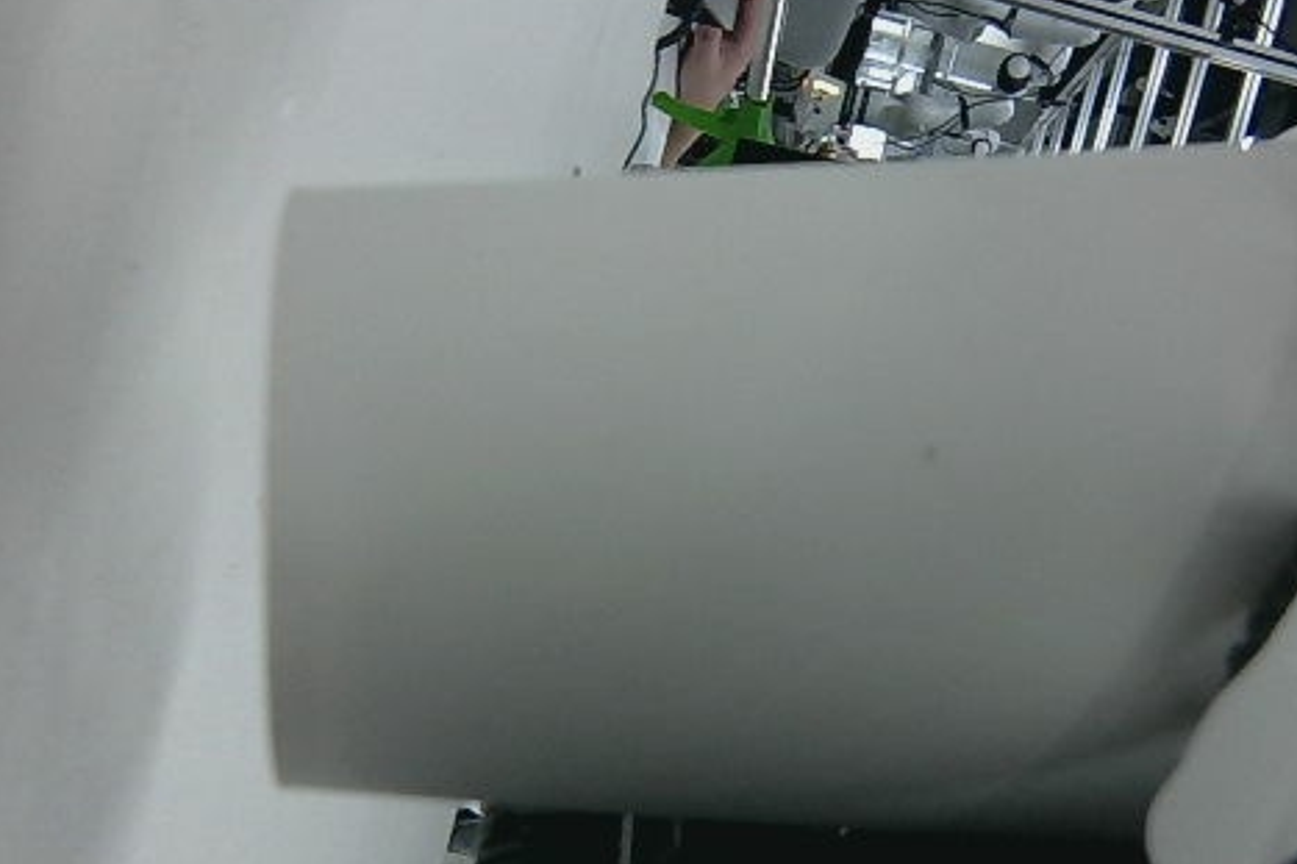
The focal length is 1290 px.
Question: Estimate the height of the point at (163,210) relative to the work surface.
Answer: 0 inches.

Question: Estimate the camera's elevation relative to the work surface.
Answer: 4 inches.

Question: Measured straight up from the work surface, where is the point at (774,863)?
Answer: 4 inches.

